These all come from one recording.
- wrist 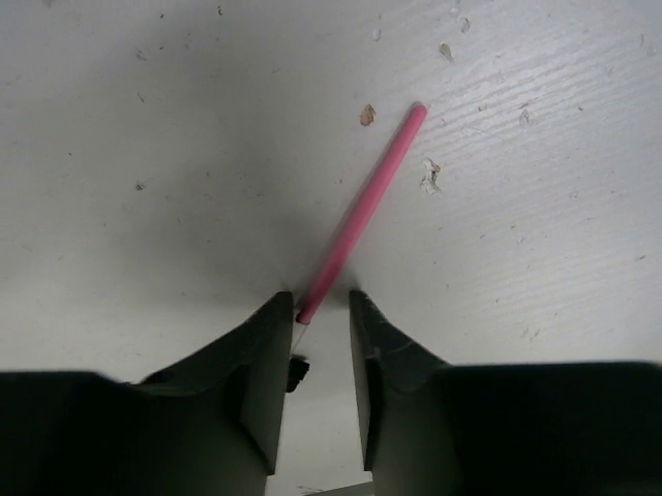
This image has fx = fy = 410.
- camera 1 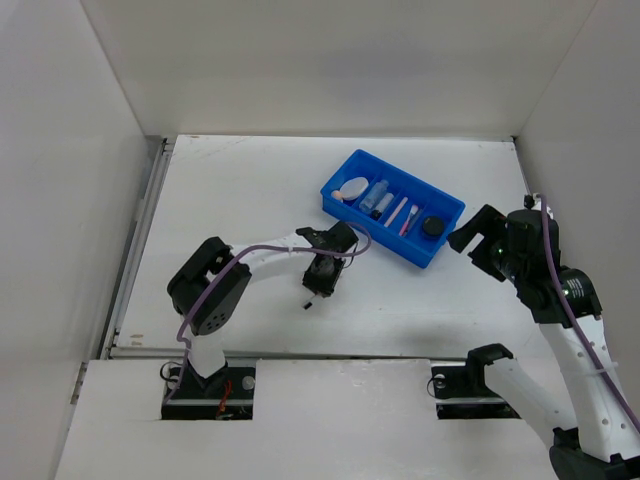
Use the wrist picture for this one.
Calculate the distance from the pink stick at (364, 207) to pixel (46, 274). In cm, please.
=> 11.4 cm or so.
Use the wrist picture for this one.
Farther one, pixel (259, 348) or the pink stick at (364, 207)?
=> The pink stick at (364, 207) is further away.
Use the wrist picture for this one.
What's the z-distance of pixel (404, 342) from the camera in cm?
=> Approximately 9.4 cm.
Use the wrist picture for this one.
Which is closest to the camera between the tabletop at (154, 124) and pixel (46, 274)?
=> The nearer one is the tabletop at (154, 124).
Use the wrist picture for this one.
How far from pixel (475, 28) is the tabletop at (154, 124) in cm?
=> Around 8.6 cm, point to point.
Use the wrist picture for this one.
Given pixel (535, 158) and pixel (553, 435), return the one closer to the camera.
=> Pixel (553, 435), by the look of it.
